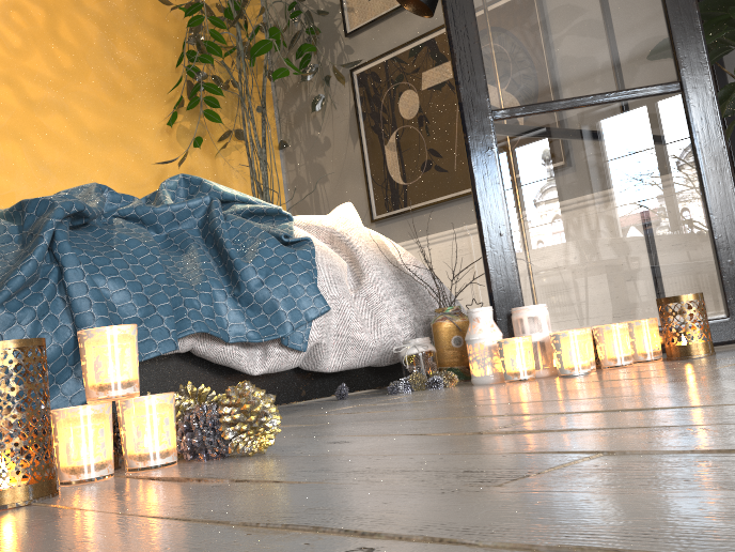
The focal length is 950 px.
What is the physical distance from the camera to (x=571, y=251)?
2373mm

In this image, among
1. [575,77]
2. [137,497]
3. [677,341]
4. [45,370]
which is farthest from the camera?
[575,77]

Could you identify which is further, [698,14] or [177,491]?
[698,14]

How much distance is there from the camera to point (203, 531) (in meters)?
0.77

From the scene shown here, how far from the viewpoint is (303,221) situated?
285 cm

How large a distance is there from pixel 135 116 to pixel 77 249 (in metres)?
2.77

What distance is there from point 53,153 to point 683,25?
3.12 metres

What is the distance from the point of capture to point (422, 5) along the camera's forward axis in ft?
10.3

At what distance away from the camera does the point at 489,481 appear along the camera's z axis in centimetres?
82

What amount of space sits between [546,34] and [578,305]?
0.70 m

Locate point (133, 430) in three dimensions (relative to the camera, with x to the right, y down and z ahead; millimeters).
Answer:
(-316, 206, 1297)

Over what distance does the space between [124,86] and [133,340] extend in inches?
147

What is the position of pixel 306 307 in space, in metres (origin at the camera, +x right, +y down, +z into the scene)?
(-0.15, 0.08, 2.39)

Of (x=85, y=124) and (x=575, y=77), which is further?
(x=85, y=124)

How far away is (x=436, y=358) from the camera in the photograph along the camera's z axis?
245 cm

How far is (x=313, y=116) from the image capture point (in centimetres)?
512

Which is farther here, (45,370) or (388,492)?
(45,370)

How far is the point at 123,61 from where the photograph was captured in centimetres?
477

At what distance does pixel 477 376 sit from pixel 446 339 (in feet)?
0.82

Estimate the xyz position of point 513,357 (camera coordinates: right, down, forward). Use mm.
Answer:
(324, 179, 2138)

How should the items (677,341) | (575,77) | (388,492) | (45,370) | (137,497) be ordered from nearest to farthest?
1. (388,492)
2. (137,497)
3. (45,370)
4. (677,341)
5. (575,77)

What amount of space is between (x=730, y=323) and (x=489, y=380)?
0.61 meters

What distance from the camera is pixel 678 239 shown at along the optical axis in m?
2.35
